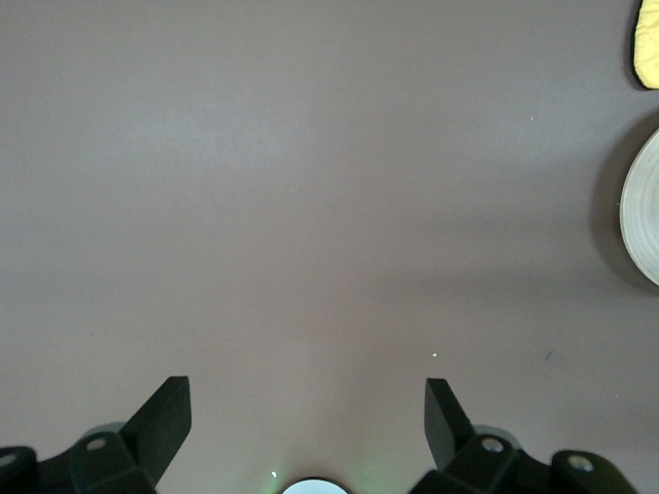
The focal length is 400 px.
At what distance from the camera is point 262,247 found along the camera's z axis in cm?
63.4

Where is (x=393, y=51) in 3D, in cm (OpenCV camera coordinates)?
(8.8, -28.7, 57.0)

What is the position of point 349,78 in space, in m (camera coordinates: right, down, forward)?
(0.024, -0.252, 0.579)

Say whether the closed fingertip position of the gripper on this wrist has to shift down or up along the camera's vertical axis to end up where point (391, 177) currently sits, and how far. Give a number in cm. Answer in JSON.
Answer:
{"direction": "up", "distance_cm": 17.4}

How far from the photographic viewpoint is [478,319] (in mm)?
645

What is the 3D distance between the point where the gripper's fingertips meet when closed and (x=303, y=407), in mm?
563

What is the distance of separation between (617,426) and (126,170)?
91.2 cm

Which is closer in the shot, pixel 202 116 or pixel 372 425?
pixel 202 116

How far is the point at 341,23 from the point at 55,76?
0.435m

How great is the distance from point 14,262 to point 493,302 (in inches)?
30.95

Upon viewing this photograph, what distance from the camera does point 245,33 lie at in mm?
573

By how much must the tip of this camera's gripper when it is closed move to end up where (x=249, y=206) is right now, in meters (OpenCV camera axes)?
(-0.119, -0.132, 0.458)

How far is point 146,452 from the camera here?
11.8 cm

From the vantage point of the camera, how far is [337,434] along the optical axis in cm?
69.4

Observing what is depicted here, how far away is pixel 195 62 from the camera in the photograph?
583mm

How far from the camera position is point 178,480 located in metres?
0.724

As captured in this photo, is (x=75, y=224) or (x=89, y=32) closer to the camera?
(x=89, y=32)

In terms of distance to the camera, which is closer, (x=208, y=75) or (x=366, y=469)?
(x=208, y=75)

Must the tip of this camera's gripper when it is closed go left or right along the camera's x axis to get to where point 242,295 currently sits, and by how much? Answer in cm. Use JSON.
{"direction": "left", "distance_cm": 13.7}

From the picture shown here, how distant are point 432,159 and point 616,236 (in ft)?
1.022

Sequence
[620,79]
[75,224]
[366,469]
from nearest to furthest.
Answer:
[620,79] < [75,224] < [366,469]

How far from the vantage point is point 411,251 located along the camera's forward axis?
627 millimetres

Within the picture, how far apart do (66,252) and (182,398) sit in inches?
24.95

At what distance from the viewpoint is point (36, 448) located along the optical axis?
2.361 feet

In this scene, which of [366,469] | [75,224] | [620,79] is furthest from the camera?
[366,469]

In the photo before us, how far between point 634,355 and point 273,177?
2.139 feet

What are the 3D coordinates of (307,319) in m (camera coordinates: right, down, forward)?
(-0.042, 0.112, 0.655)
